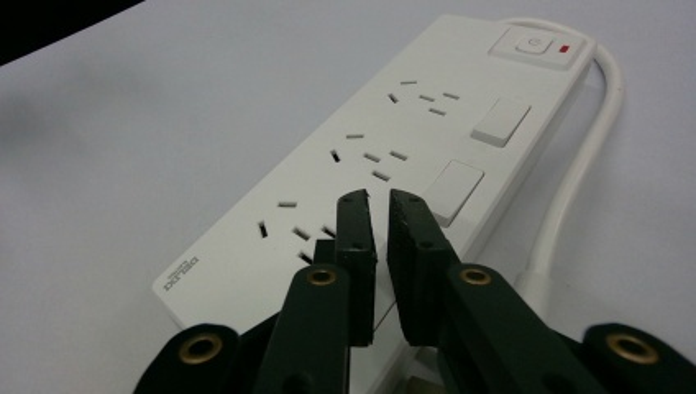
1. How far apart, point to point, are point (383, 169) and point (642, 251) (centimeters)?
10.0 centimetres.
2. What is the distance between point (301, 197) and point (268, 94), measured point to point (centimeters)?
12.1 centimetres.
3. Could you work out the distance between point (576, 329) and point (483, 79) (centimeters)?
11.2 centimetres.
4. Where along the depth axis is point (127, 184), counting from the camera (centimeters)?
20.1 centimetres.
